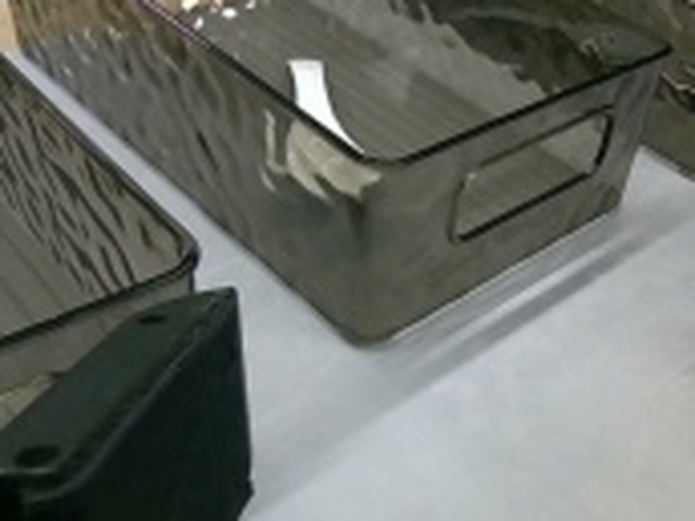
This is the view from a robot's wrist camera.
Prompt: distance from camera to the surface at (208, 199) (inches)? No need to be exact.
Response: The surface at (208, 199) sits about 14 inches away.

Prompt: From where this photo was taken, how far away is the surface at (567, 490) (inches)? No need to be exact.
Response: Its depth is about 10 inches.

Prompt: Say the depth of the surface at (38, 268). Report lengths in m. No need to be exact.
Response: I'd estimate 0.32 meters.

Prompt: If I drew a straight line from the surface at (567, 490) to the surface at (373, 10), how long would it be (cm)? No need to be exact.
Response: roughly 29 centimeters

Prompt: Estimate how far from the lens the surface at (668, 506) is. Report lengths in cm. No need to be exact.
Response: Its depth is about 25 centimeters.

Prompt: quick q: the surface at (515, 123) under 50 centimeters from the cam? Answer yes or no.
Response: yes

